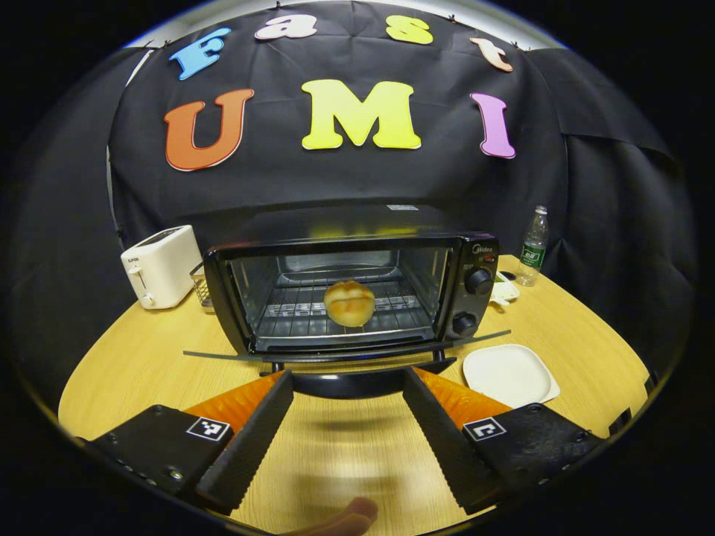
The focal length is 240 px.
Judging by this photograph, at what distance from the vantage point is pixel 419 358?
0.969ft

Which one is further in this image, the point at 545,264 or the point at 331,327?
the point at 545,264

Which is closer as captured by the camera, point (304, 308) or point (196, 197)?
point (304, 308)

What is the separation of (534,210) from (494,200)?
0.190m

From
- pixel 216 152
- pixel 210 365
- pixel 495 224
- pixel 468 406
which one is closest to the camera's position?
pixel 468 406

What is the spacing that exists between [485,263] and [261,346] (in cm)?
29.3

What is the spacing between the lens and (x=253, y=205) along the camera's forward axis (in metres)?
0.560

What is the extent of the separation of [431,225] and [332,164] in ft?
1.359

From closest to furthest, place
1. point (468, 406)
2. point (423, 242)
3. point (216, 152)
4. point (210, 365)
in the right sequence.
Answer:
point (468, 406)
point (423, 242)
point (210, 365)
point (216, 152)

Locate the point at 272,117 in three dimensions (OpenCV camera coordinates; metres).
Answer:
(-0.225, -0.466, 0.491)

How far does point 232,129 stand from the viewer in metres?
0.481

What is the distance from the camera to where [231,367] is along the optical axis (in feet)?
0.893

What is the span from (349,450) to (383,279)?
32.2 centimetres

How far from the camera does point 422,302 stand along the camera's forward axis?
325mm

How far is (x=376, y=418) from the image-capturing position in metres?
0.210

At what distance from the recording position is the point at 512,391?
0.212 metres

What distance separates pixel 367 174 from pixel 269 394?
59.2 cm

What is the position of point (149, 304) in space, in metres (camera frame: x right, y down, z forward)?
(-0.439, 0.085, 0.352)

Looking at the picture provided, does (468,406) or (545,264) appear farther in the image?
(545,264)

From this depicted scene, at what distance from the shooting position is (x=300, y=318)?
12.78 inches

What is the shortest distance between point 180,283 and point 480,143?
90.8 cm

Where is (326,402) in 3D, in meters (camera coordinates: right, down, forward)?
(-0.035, 0.175, 0.232)

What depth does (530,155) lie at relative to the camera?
0.589 metres
